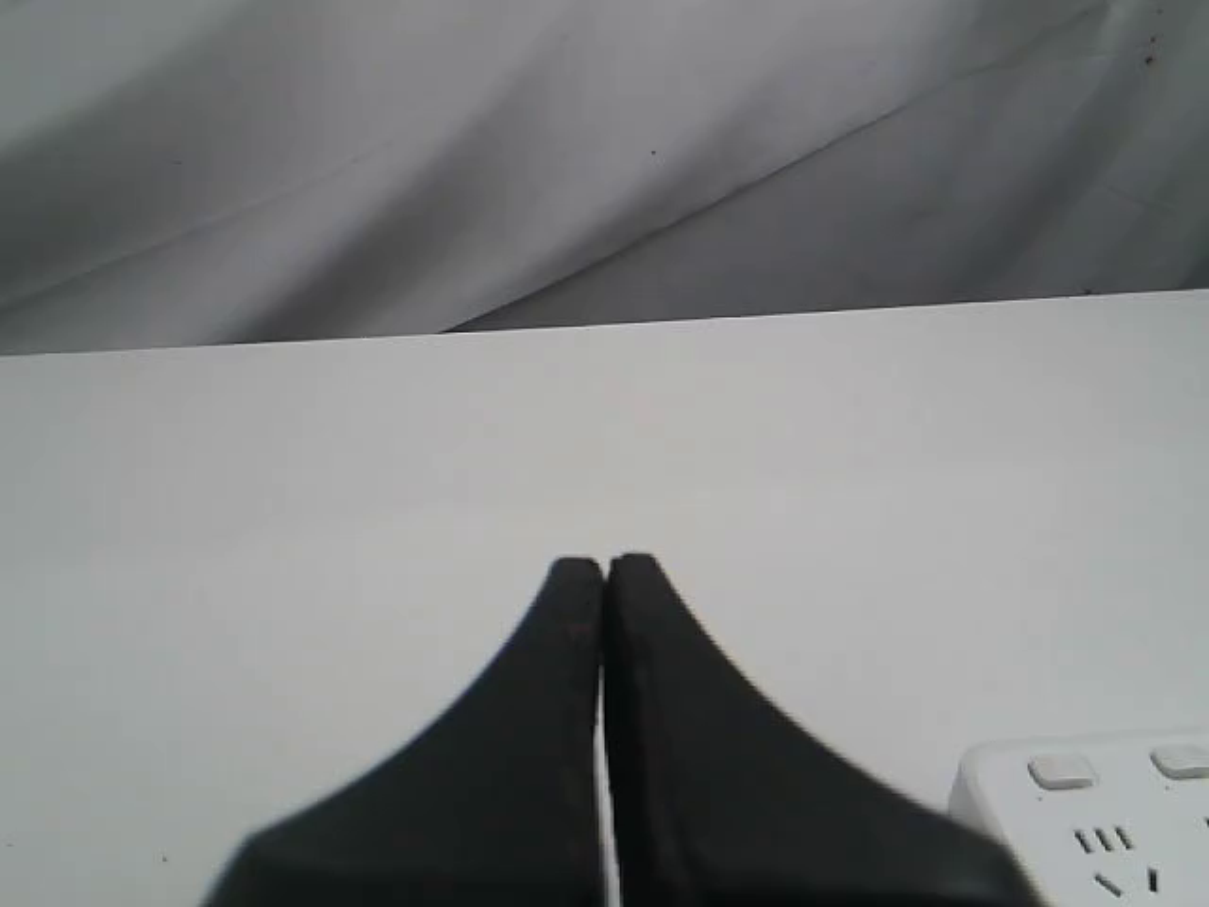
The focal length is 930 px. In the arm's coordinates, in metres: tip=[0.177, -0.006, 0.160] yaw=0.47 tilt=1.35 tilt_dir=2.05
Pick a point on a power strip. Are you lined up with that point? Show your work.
Power strip: at (1106, 811)
Spot straight below the gripper: below the picture
Gap right in the picture ≈ 0.147 m
Gap up in the picture ≈ 0.089 m
Picture right, in the arm's axes = (cos(yaw), sin(yaw)) = (cos(0.47), sin(0.47)) = (0.892, 0.453)
Picture up, in the arm's axes = (-sin(yaw), cos(yaw)) = (-0.453, 0.892)
Move = gap right * picture right + gap up * picture up = 0.147 * (0.892, 0.453) + 0.089 * (-0.453, 0.892) = (0.091, 0.146) m
Target = tip + move = (0.177, -0.006) + (0.091, 0.146) = (0.268, 0.140) m
Distance to move = sqrt(0.091^2 + 0.146^2) = 0.172 m
Lined up (within 0.02 m)? 0.172 >= 0.02, so no
